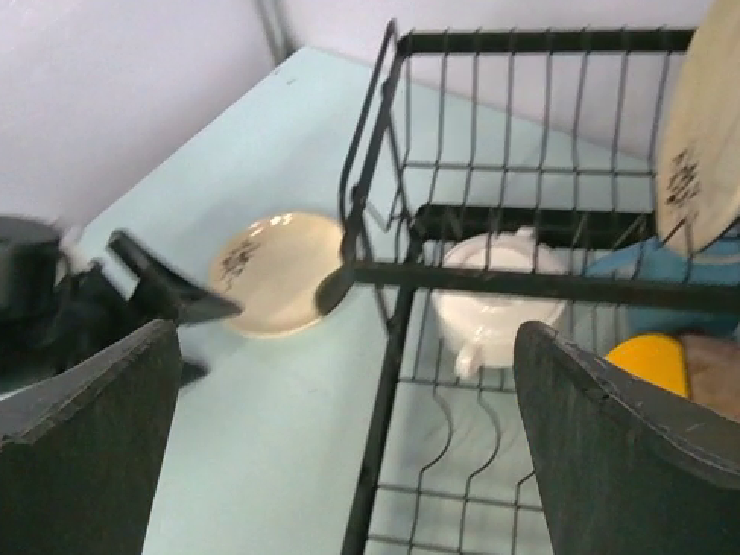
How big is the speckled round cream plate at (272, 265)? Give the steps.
True size ≈ 12.3 cm
Opposite edges: (208, 275), (327, 275)
Size in the image = 327 - 208 = 119 px
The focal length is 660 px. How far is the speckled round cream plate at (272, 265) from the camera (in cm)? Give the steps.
Depth = focal length * true size / size in the image = 660 * 12.3 / 119 = 68.2 cm
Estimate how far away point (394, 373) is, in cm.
51.1
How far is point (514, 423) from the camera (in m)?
0.499
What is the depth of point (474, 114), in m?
0.747
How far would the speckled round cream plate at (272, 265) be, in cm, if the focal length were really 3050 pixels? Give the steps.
Depth = focal length * true size / size in the image = 3050 * 12.3 / 119 = 315.3 cm
